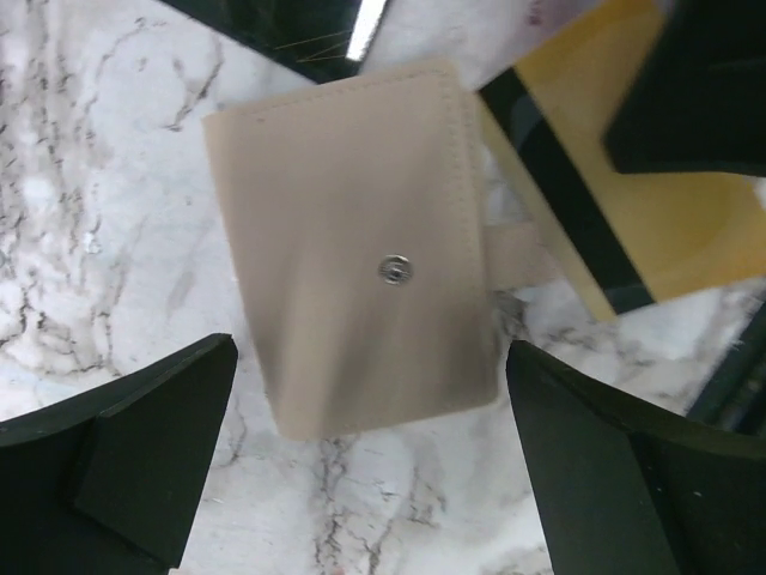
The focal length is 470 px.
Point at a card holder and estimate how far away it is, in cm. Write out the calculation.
Position in the image: (371, 266)
Edge pixels: (351, 79), (431, 416)
Size in pixels = √((431 - 351)² + (416 - 79)²) = 346 px
Actual size ≈ 10.4 cm
Depth = focal length · actual size / size in pixels = 470 · 10.4 / 346 = 14.1 cm
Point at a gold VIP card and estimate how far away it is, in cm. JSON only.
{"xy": [639, 240], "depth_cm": 14.2}
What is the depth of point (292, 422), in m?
0.156
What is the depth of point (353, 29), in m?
0.133
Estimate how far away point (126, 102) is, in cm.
14.2
